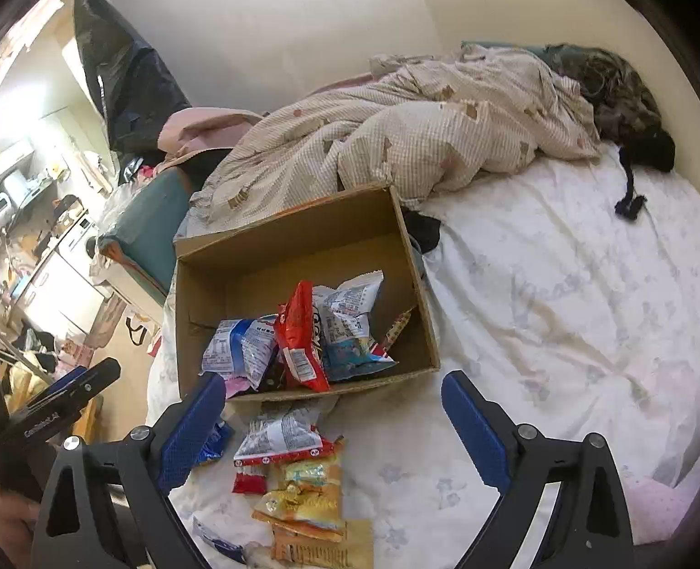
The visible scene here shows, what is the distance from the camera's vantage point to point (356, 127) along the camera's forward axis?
555mm

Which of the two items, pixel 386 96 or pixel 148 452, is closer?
pixel 148 452

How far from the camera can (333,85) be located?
120.6cm

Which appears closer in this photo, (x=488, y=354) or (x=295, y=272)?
(x=488, y=354)

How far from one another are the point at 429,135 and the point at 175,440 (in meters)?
0.476

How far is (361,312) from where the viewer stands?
0.272 m

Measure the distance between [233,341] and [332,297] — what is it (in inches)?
5.16

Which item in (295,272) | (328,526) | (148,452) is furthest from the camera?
(295,272)

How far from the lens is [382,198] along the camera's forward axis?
281mm

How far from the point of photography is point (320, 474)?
21.1 centimetres

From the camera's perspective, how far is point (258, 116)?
994 mm

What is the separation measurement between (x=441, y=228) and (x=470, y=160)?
0.129 metres

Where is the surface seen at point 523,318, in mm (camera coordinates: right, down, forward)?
(197, 35, 273)

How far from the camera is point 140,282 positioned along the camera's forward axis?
0.563m

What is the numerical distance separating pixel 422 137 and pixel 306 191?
0.259m

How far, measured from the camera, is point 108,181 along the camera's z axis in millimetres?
2075

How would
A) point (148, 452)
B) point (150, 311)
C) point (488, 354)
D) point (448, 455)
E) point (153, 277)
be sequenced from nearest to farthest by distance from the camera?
point (148, 452), point (448, 455), point (488, 354), point (153, 277), point (150, 311)

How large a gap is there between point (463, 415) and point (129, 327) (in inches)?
63.53

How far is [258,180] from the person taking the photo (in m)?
0.645

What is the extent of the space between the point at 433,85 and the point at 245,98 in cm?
128.2

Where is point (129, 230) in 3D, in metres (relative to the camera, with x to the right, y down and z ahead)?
(-0.514, -0.133, 0.503)

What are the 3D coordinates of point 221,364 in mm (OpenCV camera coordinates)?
(-153, 96, 303)

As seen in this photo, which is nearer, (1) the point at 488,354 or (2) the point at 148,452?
(2) the point at 148,452
